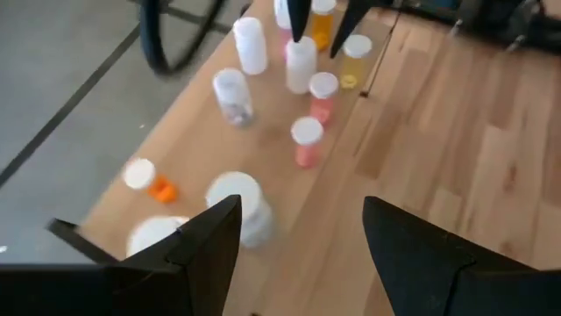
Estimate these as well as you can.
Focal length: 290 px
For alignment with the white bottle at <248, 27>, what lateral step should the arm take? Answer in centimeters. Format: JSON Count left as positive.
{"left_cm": 4.8}
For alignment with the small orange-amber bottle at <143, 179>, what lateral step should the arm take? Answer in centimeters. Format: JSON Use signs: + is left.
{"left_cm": 12.8}
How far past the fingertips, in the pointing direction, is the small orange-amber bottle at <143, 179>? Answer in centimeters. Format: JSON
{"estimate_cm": 12.1}
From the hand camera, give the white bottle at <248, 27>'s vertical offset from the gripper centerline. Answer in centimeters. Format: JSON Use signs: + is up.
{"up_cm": 8.6}
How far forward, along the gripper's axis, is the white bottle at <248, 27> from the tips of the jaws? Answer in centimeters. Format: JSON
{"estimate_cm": 24.3}
